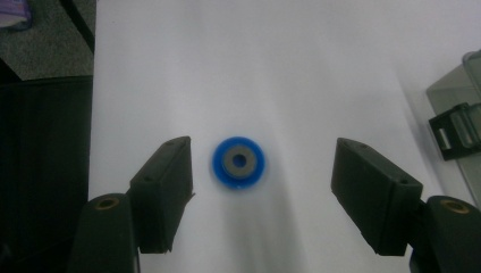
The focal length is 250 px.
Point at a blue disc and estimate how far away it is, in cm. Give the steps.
Location: (237, 159)
Endpoints: (212, 162), (264, 162)
Apparent size = 264 - 212 = 52 px
True size ≈ 2.9 cm
Depth = focal length · true size / apparent size = 250 · 2.9 / 52 = 13.9 cm
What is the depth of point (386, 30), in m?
0.18
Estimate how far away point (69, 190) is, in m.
0.18
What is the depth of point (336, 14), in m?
0.18
